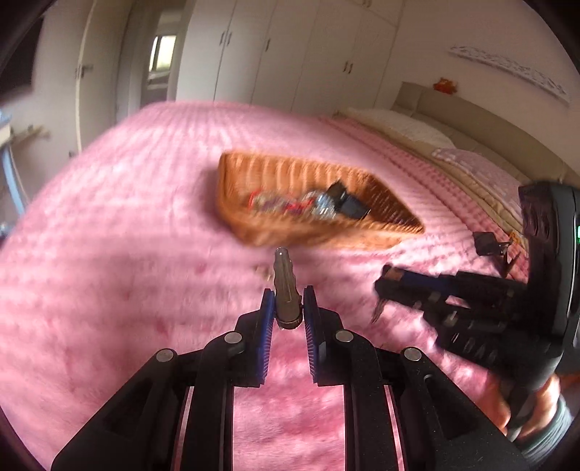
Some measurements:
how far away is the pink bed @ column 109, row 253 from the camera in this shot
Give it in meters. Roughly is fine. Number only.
0.19

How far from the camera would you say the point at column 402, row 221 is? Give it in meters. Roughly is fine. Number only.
0.32

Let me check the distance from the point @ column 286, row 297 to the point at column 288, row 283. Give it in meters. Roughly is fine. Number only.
0.01

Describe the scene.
A bedroom is seen from above a bed with a pink patterned cover, where an open box holds several small items. Black gripper fingers reach in from the bottom, with a thin brown object near their tips, and a hand holds a black device on the right. Tall pale cupboards stand in the background.

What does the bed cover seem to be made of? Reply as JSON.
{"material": "fabric"}

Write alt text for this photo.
A black gripper over a pink bed with an open box of small items on it.

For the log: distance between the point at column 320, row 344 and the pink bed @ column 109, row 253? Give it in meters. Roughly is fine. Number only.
0.24

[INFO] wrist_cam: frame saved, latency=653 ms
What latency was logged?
The logged latency was 653 ms.

